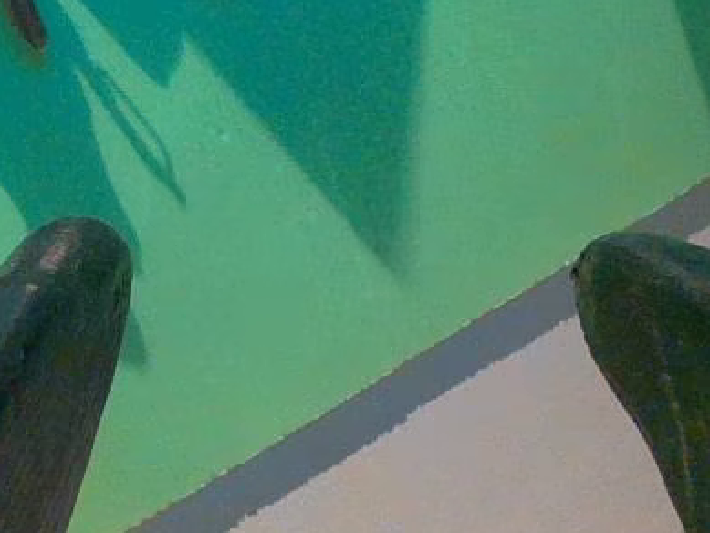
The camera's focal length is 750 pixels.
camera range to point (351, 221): 10.2 inches
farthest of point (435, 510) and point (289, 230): Point (435, 510)
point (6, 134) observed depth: 7.4 inches
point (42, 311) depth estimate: 2.9 inches
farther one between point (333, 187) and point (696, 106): Point (696, 106)
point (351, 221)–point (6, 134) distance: 4.6 inches
